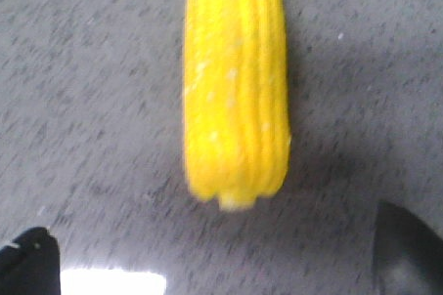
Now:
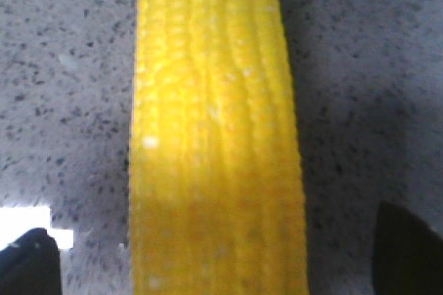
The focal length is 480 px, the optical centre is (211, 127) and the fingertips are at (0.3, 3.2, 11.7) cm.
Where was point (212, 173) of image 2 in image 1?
[232, 11]
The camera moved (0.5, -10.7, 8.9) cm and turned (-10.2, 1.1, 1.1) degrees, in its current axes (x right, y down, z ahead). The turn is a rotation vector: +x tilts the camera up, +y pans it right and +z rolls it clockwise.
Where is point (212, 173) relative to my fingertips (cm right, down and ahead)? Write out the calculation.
Match in image 1: (232, 11)
Lens distortion: small
Without the rotation = (232, 11) rotated by (10.2, -1.1, -1.1) degrees = (221, -85)
Disparity in y = -85 − 173 = -258 px
Pixels from centre = -85 − 127 = -212 px
Depth = (focal length × move down − pixels from centre × move ahead) ÷ disparity = (480 × (-10.7) − (-212) × 8.9) ÷ (-258) = (-5136 − (-1886.8)) ÷ (-258) = -3249.2 ÷ (-258) = 12.6 cm
Right of the camera = (x − centre x) × depth ÷ focal length = (212 − 211) × 12.6 ÷ 480 = 0.0 cm
Down from the camera = (y − centre y) × depth ÷ focal length = (173 − 127) × 12.6 ÷ 480 = 1.2 cm
Offset = (right, down, depth) − fingertips = (0.0, 1.2, 12.6) − (0.3, 3.2, 11.7) = (-0.3, -2.0, 0.9) cm
Between the fingers? no
